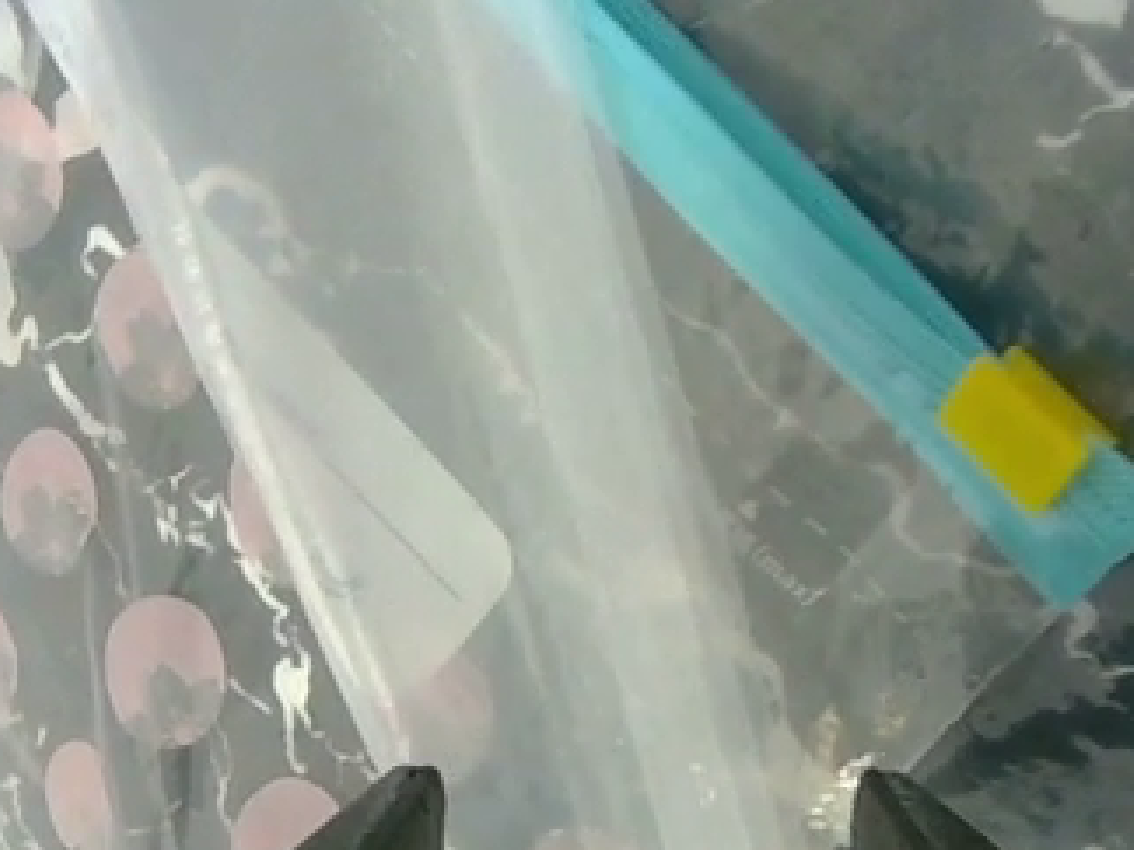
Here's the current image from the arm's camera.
> The small yellow slider at [1027, 428] and the zip-top bag at [579, 470]: which of them is farther from the lens?
1) the zip-top bag 2) the small yellow slider
1
> For my lab report, what is the width of the small yellow slider at [1027, 428]?
0.010 m
> how far the small yellow slider at [1027, 428] from the zip-top bag at [579, 470]
1) 0.045 m 2) 0.067 m
2
> How big is the small yellow slider at [1027, 428] along its longest side?
0.015 m
